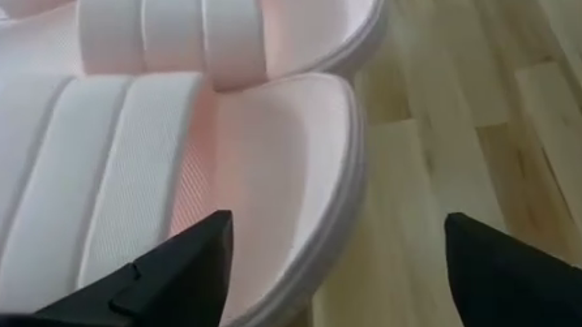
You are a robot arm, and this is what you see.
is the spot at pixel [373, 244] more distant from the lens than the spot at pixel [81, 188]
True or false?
True
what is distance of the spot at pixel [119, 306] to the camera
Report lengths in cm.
Seen from the camera, the spot at pixel [119, 306] lies at a depth of 6 cm.
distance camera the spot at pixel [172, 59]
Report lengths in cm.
The spot at pixel [172, 59] has a depth from the camera of 17 cm.
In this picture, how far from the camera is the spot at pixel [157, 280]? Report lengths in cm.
The distance between the camera and the spot at pixel [157, 280] comes out to 7 cm.
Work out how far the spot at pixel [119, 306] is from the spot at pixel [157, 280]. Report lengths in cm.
The segment joining the spot at pixel [119, 306] and the spot at pixel [157, 280] has a length of 1 cm.
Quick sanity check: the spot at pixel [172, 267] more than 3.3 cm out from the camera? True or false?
True
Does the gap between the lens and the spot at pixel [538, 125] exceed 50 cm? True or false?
False
